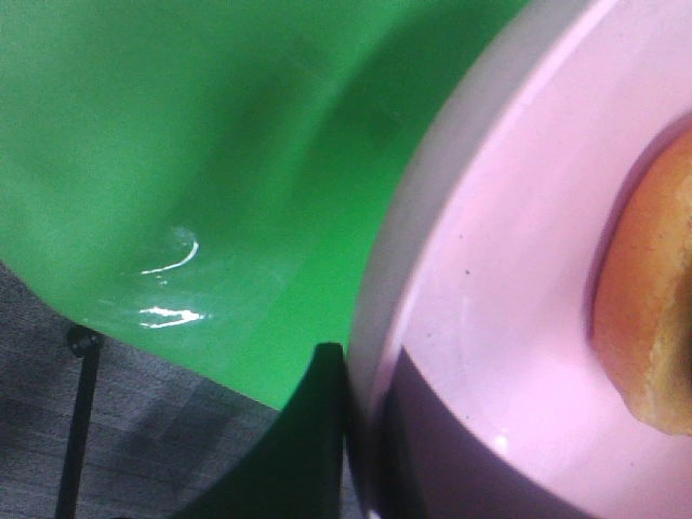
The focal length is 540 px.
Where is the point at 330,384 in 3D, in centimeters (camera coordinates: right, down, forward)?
(-0.3, 2.6, 9.6)

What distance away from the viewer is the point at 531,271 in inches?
5.60

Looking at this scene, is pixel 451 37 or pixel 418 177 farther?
pixel 451 37

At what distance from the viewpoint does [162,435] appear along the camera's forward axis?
1.071 metres

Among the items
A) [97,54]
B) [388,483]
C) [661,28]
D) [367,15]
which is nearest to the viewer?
[388,483]

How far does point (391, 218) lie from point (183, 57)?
10.3 cm

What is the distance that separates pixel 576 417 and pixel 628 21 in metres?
0.111

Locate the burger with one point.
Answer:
[654,314]

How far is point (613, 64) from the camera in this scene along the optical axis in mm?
119

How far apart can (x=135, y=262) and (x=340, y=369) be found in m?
0.105

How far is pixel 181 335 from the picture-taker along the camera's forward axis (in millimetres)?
199

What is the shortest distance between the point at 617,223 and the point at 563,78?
0.055m

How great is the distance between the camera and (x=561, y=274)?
5.85 inches

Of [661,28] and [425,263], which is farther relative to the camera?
[661,28]

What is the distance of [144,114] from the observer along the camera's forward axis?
0.540ft

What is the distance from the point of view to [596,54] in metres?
0.115

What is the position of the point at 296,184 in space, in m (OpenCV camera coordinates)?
(-0.018, -0.020, 0.197)

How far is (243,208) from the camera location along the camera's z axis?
19.0 cm
